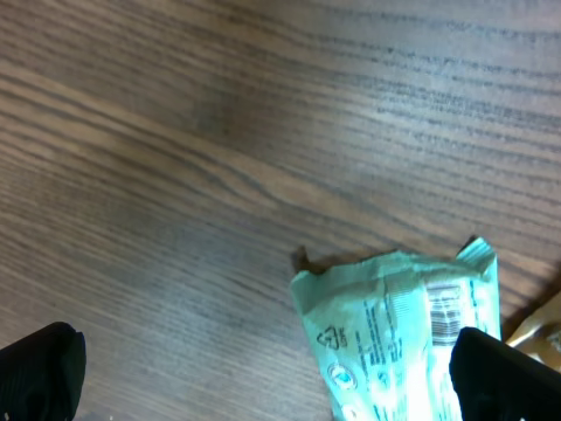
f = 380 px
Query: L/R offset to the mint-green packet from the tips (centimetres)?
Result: 4.9 right
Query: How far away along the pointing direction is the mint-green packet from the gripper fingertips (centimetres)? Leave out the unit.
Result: 4.5
